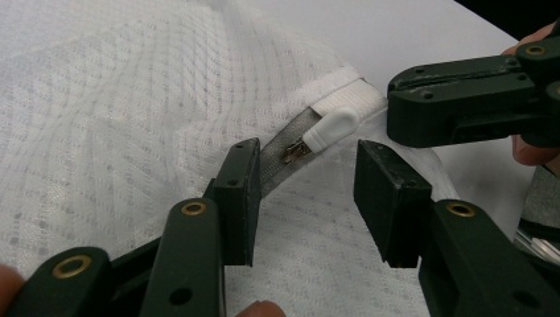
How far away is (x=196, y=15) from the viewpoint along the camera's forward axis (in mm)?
181

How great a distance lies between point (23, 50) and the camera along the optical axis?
0.139 metres

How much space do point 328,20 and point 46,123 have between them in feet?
0.646

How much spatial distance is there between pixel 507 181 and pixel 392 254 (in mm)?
161

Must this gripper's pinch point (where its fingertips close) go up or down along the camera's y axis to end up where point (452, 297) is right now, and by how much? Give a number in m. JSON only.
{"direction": "down", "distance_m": 0.029}

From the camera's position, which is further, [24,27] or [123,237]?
[24,27]

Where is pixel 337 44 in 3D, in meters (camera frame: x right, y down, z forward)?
(0.043, -0.085, 0.213)

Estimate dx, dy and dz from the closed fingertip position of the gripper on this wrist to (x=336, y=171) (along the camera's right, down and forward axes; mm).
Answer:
(14, 3, 9)

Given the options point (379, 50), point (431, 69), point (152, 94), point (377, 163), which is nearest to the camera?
point (377, 163)

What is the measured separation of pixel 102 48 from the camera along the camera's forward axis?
0.152 meters

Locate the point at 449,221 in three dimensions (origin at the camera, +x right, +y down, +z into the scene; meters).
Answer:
(0.038, 0.014, 0.063)

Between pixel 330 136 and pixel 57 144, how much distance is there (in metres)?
0.113

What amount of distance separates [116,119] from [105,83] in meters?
0.027

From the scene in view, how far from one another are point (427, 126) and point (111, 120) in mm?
133

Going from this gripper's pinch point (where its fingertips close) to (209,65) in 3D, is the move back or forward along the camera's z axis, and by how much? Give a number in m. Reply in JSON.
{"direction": "forward", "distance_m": 0.052}

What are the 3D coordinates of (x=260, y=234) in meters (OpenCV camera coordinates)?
(-0.008, 0.030, 0.114)

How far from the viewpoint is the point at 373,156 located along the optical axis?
87 millimetres

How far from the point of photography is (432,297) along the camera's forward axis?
0.221ft

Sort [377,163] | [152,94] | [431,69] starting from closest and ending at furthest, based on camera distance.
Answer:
[377,163] → [431,69] → [152,94]

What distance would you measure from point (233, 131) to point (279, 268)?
62 mm

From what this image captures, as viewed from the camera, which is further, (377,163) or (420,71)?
(420,71)

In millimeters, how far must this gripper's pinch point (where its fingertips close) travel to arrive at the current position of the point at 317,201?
19

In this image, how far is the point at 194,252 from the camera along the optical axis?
2.26 inches

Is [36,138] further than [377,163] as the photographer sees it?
Yes

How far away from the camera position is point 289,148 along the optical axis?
0.342 feet

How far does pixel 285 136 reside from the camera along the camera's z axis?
106 millimetres

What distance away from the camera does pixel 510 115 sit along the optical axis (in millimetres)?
97
